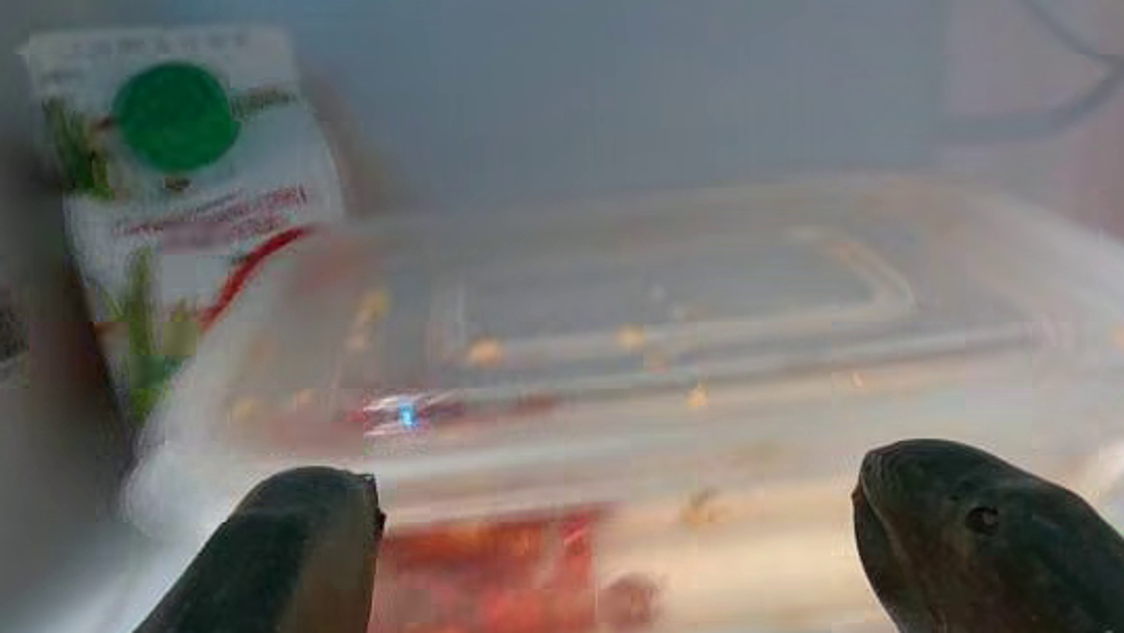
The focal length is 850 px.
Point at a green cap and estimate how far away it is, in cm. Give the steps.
Position in the image: (176, 120)
Edges: (150, 67), (200, 166)
Apparent size = √((200 − 150)² + (166 − 67)²) = 111 px
True size ≈ 2.9 cm
Depth = focal length × true size / apparent size = 850 × 2.9 / 111 = 22.2 cm
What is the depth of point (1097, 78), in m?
0.268
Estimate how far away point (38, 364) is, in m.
0.214
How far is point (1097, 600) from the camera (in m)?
0.064
